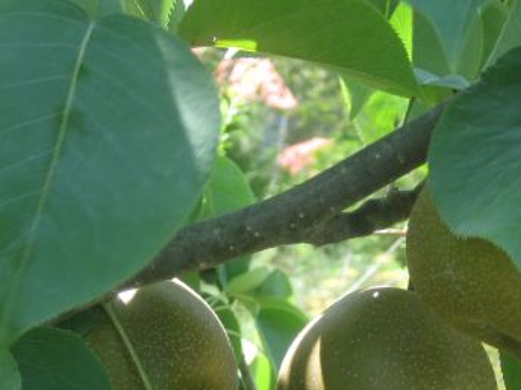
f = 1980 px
Query: Give the 3D distance separating the fruit stem at (147, 389) and the twig at (296, 204).
a. 4.5 centimetres
b. 10.8 centimetres
c. 7.0 centimetres
Result: b
Query: Depth reading at the twig at (296, 204)?
a. 276.2 centimetres
b. 167.3 centimetres
c. 101.3 centimetres
d. 61.4 centimetres
Result: d
Query: What's the z-distance of the fruit stem at (147, 389) from the camera?
a. 68.3 centimetres
b. 148.9 centimetres
c. 324.2 centimetres
Result: a
Query: Does the surface at (382, 159) appear closer to the camera than the surface at (41, 266) in this picture?
a. Yes
b. No
Result: b
Query: The surface at (465, 186) is how far from the camera?
a. 230.0 centimetres
b. 27.2 centimetres
c. 112.9 centimetres
d. 55.4 centimetres
Result: d
Query: What's the straight distance from the surface at (349, 225) over to the surface at (41, 266)?
a. 22.5 centimetres
b. 11.5 centimetres
Result: a
Query: How far into the scene is the surface at (349, 225), counting from the camera?
a. 68.6 centimetres
b. 101.3 centimetres
Result: a
Query: How far is the surface at (382, 159) located from the surface at (465, 186)?
a. 8.3 centimetres
b. 16.5 centimetres
c. 5.9 centimetres
d. 11.7 centimetres
Result: c
